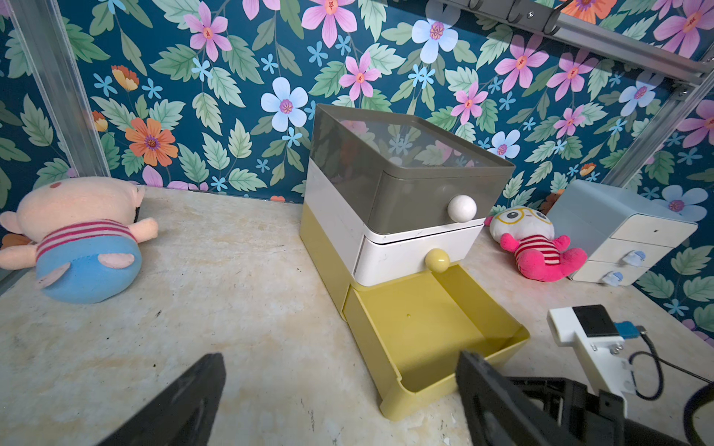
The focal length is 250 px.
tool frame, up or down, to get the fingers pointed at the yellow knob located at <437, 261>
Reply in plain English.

In the end effector's frame, pointing straight at the yellow knob located at <437, 261> requires the gripper to move down.

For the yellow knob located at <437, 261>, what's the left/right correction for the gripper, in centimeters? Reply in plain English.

The left/right gap between the gripper fingers and the yellow knob located at <437, 261> measures 11.3 centimeters right.

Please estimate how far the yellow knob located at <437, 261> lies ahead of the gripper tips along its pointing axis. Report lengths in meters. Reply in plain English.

Projected onto the approach axis, the distance from the fingertips to the yellow knob located at <437, 261> comes to 0.192 meters.

